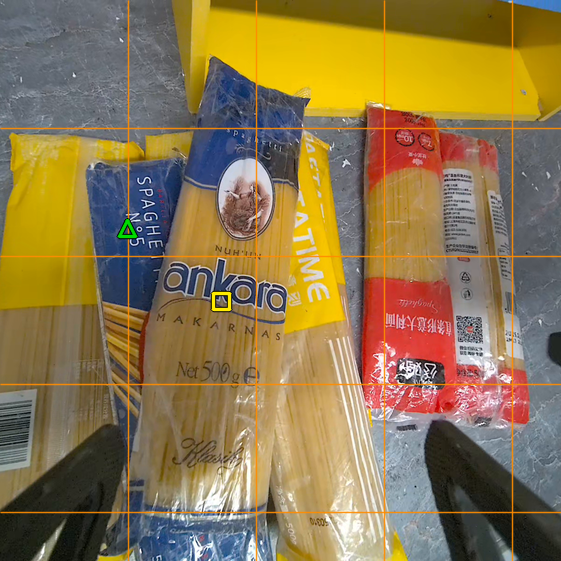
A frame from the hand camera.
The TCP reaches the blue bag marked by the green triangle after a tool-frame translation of 90 millimeters left, 20 millimeters up and 125 millimeters forward.
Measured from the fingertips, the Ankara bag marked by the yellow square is 96 millimeters away.
